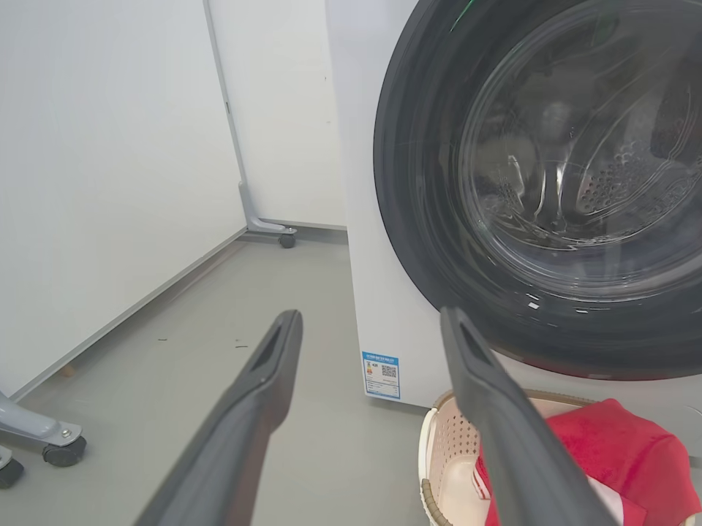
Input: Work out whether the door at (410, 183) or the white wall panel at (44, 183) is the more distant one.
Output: white wall panel
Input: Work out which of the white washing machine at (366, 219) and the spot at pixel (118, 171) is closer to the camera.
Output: white washing machine at (366, 219)
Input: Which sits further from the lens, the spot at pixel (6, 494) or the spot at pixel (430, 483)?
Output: spot at pixel (6, 494)
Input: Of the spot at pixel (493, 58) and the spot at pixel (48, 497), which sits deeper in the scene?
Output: spot at pixel (48, 497)
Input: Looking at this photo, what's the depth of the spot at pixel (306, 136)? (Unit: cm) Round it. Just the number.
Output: 104
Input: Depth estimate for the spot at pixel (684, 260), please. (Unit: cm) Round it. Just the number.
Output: 35
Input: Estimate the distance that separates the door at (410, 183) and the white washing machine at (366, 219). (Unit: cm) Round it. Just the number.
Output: 8
